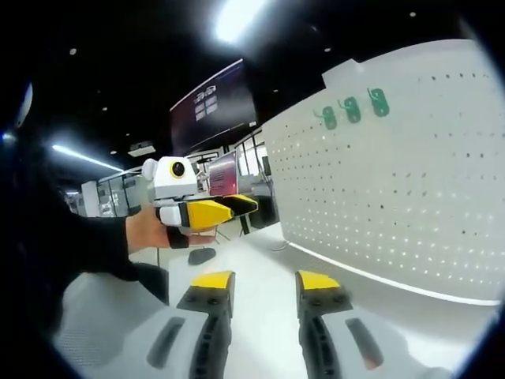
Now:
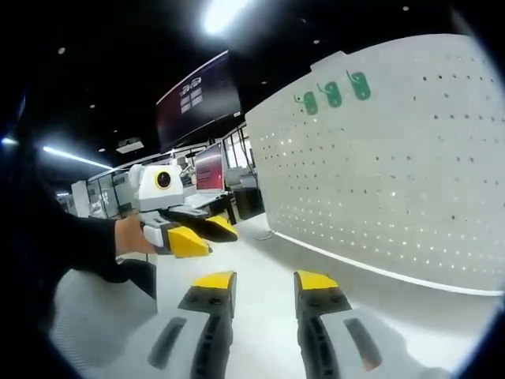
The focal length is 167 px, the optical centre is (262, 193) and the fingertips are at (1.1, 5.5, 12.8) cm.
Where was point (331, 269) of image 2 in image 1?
[343, 279]
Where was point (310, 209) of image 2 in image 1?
[326, 221]
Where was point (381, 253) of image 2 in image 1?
[393, 265]
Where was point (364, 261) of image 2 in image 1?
[376, 273]
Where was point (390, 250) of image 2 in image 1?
[402, 263]
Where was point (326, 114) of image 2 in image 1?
[343, 129]
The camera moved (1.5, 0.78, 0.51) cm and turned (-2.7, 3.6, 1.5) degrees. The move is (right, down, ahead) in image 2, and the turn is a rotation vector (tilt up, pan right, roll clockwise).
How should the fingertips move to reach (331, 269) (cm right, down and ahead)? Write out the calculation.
Match in image 1: (343, 279)
Lens distortion: too large to triangulate
Depth ≈ 28.8 cm
Right of the camera ≈ 13.7 cm
Down from the camera ≈ 15.0 cm
From the fingertips = (right, down, depth) − fingertips = (13.7, 15.0, 28.8) − (1.1, 5.5, 12.8) = (12.6, 9.5, 16.0) cm
Is that point where the fingertips would close? no
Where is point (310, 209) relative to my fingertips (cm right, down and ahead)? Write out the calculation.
Match in image 1: (326, 221)
Lens distortion: small
With the camera's turn undone = (326, 221) rotated by (2.7, -3.6, -1.5) degrees = (314, 211)
Parallax in x = 314 − 310 = 4 px, too small to triangulate
Depth ≈ 34.7 cm
Right of the camera ≈ 10.3 cm
Down from the camera ≈ 3.4 cm
From the fingertips = (right, down, depth) − fingertips = (10.3, 3.4, 34.7) − (1.1, 5.5, 12.8) = (9.2, -2.1, 21.9) cm
Is that point where the fingertips would close? no
